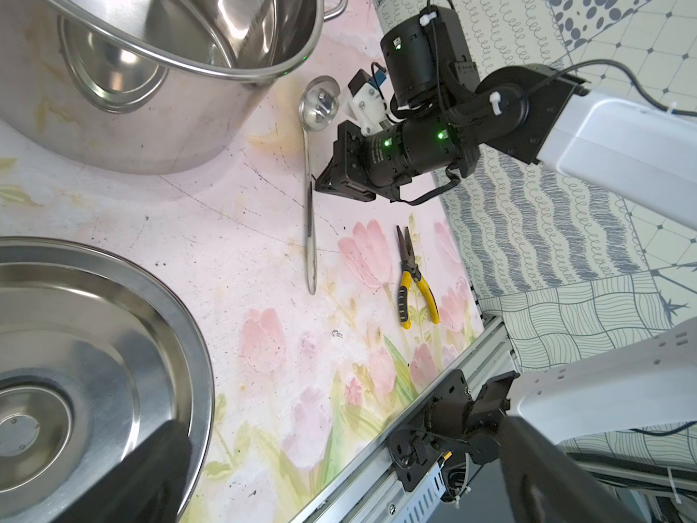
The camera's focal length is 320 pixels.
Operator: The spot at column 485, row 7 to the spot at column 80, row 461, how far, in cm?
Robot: I get 82.8 centimeters.
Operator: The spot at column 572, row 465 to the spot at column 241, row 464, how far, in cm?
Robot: I get 32.1 centimeters.
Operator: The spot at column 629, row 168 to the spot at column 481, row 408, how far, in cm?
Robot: I get 27.9 centimeters.
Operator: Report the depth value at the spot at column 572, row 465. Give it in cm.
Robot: Close to 7.5 centimeters.
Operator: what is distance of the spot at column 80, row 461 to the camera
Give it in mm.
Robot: Approximately 239 millimeters.
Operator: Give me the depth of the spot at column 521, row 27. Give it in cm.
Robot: 57.3 centimeters or so.
